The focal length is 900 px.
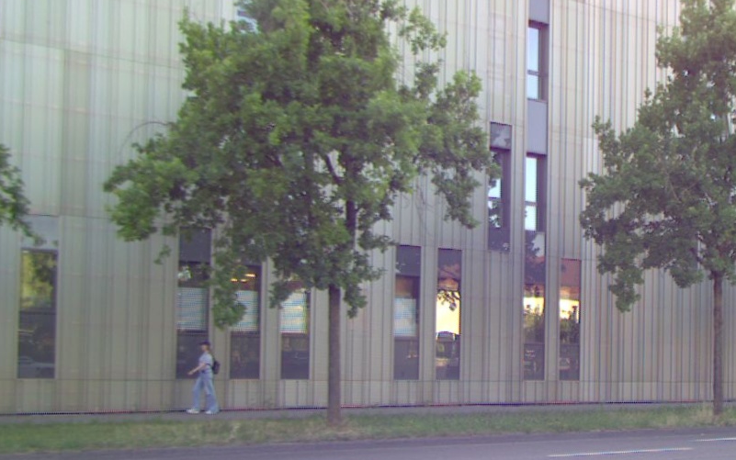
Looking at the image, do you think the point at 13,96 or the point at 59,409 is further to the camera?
the point at 13,96

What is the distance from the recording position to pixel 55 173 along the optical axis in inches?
894

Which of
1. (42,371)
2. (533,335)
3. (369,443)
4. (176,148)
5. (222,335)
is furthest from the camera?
(533,335)

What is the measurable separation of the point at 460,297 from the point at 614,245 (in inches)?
250

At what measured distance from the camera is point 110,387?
22.6 m

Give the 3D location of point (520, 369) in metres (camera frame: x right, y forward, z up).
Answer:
(4.61, 26.85, -4.04)

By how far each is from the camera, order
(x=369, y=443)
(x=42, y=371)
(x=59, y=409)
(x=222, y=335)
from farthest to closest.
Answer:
(x=222, y=335) → (x=42, y=371) → (x=59, y=409) → (x=369, y=443)

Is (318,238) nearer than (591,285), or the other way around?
(318,238)

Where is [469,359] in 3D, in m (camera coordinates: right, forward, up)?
(2.99, 26.19, -3.61)

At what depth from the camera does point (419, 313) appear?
2582 centimetres

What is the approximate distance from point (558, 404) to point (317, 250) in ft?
29.7

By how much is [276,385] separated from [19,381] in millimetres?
5891

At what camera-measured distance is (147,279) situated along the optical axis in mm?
23185

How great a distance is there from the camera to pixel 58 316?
881 inches

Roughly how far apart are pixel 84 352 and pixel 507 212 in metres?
12.3

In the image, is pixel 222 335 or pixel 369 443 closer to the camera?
pixel 369 443

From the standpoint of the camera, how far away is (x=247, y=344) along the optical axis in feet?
78.4

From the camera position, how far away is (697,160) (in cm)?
1954

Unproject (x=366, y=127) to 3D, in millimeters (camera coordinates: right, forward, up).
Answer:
(23, 15736, 1642)

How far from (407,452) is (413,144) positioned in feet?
16.7

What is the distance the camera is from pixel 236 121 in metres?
17.6

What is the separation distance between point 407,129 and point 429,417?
542 cm

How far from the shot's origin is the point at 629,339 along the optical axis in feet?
93.0
